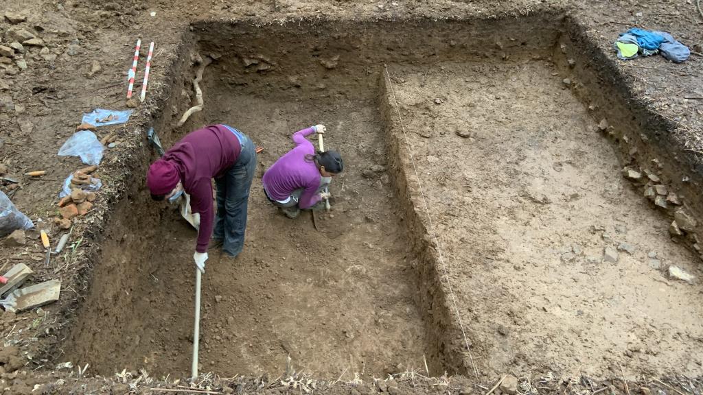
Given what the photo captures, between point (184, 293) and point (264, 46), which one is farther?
point (264, 46)

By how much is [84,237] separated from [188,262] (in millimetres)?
1065

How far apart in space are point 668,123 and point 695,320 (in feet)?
5.75

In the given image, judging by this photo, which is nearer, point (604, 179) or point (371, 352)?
point (371, 352)

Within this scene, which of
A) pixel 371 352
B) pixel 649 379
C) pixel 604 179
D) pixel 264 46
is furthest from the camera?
pixel 264 46

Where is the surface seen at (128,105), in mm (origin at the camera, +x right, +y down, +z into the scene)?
(-1978, -820, 3715)

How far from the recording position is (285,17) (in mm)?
4992

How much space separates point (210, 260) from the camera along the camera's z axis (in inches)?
151

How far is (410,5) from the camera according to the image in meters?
5.18

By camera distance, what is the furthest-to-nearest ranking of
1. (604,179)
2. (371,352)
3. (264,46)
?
(264,46) > (604,179) > (371,352)

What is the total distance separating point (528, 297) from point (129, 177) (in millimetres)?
3238

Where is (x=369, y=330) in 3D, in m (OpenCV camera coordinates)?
(0.15, 1.12, 3.53)

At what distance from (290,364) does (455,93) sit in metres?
3.57

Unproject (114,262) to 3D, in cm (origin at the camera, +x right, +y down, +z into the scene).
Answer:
(-174, 48, 308)

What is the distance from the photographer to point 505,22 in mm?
5156

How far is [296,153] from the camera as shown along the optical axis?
12.3 ft

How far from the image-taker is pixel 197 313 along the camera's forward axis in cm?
304

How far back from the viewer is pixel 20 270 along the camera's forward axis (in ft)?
8.50

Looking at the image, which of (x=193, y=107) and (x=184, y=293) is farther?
(x=193, y=107)

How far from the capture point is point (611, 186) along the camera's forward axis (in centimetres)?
406

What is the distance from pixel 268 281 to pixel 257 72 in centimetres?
286

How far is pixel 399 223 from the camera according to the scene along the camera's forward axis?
4.23 meters

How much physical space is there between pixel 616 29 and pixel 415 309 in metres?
4.04
